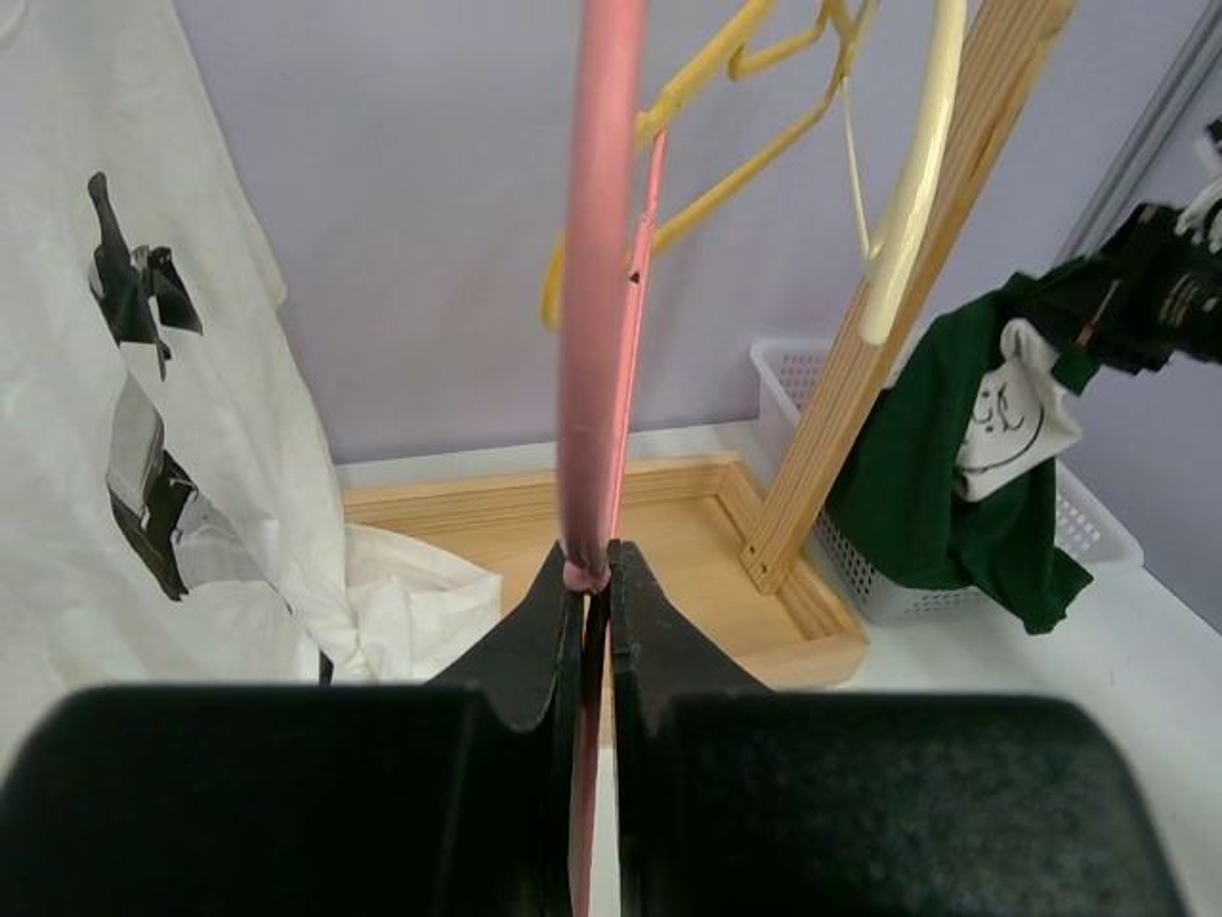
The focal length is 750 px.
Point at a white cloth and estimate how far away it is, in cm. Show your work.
Pixel: (1020, 425)
Opposite edges: (976, 403), (1079, 437)
Size in pixels = √((1079 − 976)² + (437 − 403)²) = 108 px
Real size ≈ 7.2 cm
Depth = focal length × real size ÷ size in pixels = 750 × 7.2 ÷ 108 = 50.0 cm
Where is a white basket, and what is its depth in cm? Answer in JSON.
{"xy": [1093, 535], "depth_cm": 68.4}
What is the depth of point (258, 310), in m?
0.477
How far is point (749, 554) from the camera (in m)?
0.672
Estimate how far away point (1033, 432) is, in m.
0.523
